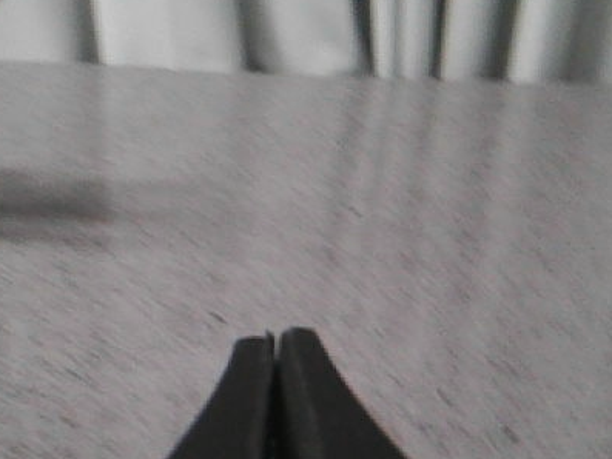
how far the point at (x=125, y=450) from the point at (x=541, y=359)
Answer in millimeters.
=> approximately 163 mm
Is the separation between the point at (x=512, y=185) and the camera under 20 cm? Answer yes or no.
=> no
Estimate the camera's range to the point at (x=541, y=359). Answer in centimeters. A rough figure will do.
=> approximately 31 cm
